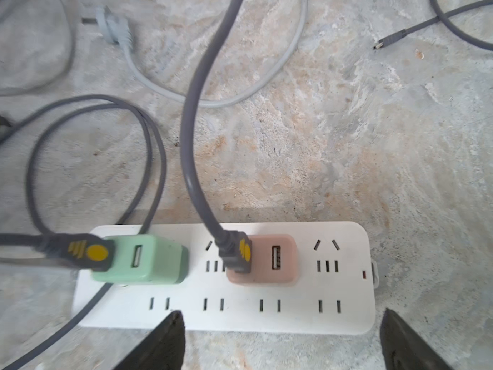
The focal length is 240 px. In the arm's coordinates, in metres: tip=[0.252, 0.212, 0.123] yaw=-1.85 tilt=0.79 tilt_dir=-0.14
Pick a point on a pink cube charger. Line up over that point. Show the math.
Pink cube charger: pixel (273, 258)
Going straight down, the gripper lands at: (296, 296)
Offset right in the image ≈ -0.009 m
Offset up in the image ≈ 0.023 m
Image right, in the arm's axes = (cos(yaw), sin(yaw)) = (cos(-1.85), sin(-1.85)) = (-0.276, -0.961)
Image up, in the arm's axes = (-sin(yaw), cos(yaw)) = (0.961, -0.276)
Move = offset right * image right + offset up * image up = -0.009 * (-0.276, -0.961) + 0.023 * (0.961, -0.276) = (0.025, 0.002) m
Target = tip + move = (0.252, 0.212) + (0.025, 0.002) = (0.277, 0.214) m
Length of the move = sqrt(0.025^2 + 0.002^2) = 0.025 m
Lined up to begin with (within 0.02 m)? 0.025 >= 0.02, so no
